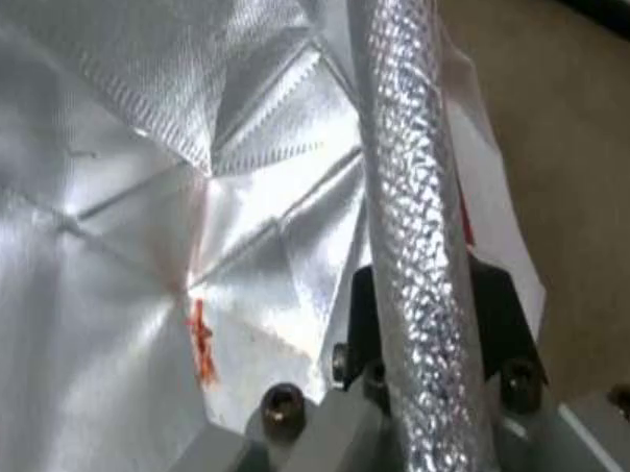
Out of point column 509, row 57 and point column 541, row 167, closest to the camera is point column 541, row 167.
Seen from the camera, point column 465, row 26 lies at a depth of 0.97 m.
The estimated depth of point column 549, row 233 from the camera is 0.68 m.
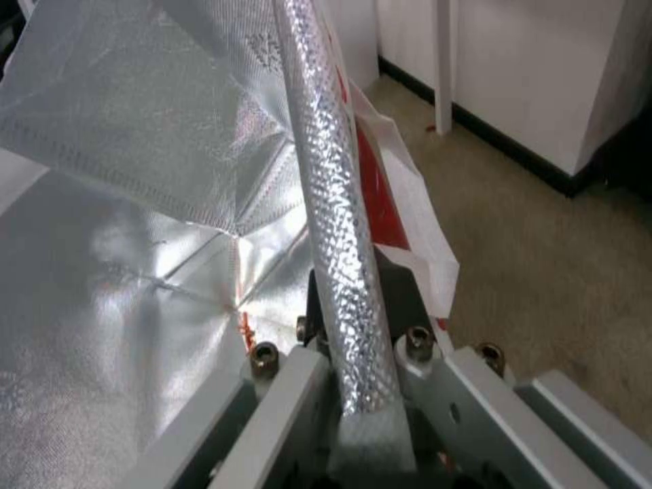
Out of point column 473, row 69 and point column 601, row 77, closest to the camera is point column 601, row 77.
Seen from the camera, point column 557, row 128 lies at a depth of 0.87 m.
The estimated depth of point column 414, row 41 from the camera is 1.25 m.
